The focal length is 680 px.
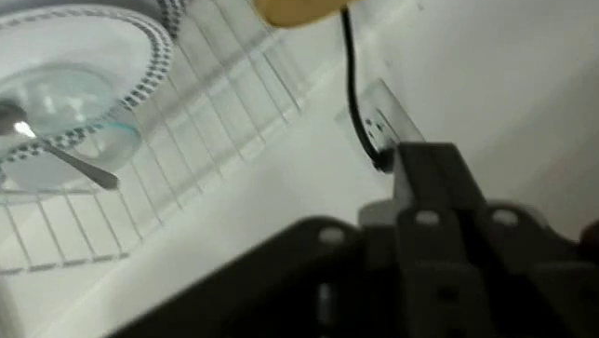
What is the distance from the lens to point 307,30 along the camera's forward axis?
0.79 metres

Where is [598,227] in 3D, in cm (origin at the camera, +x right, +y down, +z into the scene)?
(5.4, 1.1, 12.5)

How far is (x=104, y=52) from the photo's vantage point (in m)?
0.60

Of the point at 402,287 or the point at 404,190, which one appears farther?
the point at 404,190

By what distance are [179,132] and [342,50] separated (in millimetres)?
250

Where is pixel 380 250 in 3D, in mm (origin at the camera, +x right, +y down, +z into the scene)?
(15, 15, 126)

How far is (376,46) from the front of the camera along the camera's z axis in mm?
750

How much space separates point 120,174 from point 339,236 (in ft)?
2.77

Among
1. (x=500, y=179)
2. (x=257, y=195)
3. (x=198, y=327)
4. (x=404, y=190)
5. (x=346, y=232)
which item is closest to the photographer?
(x=198, y=327)

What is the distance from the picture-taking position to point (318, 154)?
2.607ft

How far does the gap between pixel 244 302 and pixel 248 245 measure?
0.75 metres

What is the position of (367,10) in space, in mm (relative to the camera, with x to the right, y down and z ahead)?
(76, -175, 743)

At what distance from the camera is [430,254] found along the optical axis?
0.379 ft

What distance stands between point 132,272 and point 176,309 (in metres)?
0.87

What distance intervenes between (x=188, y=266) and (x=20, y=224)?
0.31 meters

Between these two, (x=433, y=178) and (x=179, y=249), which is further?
(x=179, y=249)

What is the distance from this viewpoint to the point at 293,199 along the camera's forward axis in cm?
81.3

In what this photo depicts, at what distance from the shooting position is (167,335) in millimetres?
97

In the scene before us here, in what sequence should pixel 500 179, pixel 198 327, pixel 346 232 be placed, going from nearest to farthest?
pixel 198 327
pixel 346 232
pixel 500 179

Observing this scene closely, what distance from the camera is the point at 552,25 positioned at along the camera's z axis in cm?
66.3

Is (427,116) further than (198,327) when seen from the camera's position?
Yes

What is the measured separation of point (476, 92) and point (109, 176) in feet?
1.27

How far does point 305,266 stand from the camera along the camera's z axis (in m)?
0.11
